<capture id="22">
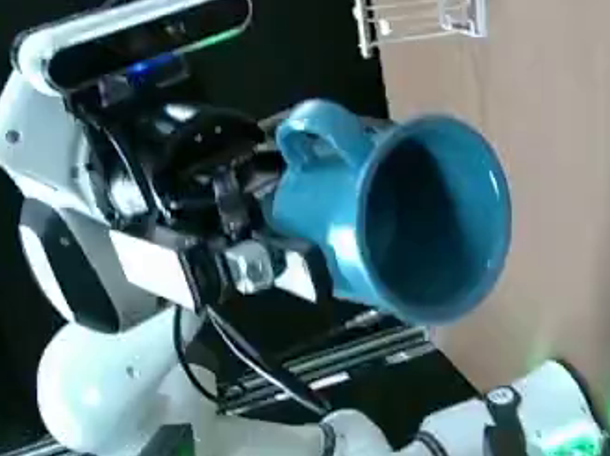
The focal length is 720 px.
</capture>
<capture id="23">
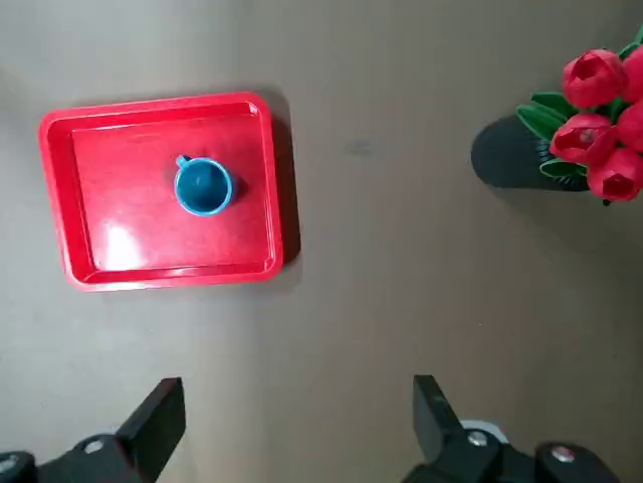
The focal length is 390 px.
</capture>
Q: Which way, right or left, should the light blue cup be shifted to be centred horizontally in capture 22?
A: Left.
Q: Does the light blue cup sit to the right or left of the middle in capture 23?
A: Left.
